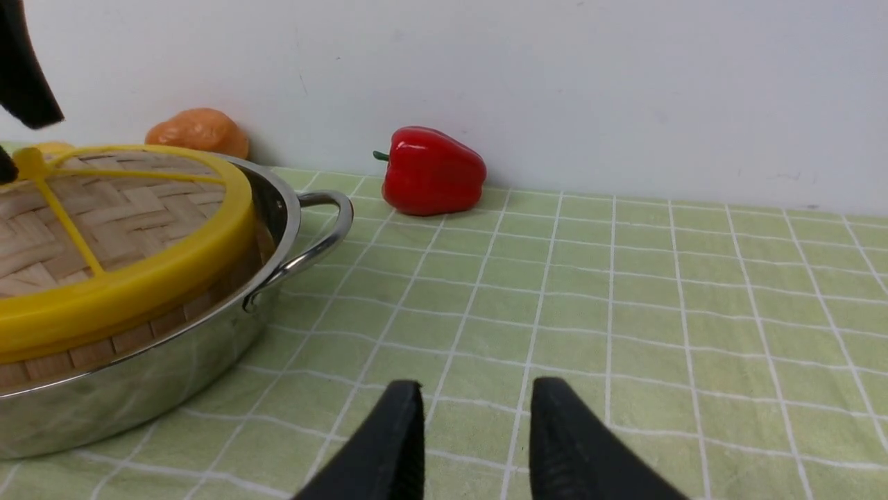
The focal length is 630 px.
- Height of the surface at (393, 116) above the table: 62 mm
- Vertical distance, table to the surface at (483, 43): 133 mm
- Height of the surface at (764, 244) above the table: 0 mm
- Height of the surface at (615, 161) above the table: 33 mm
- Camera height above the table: 263 mm
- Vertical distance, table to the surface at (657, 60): 125 mm
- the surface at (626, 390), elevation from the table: 0 mm
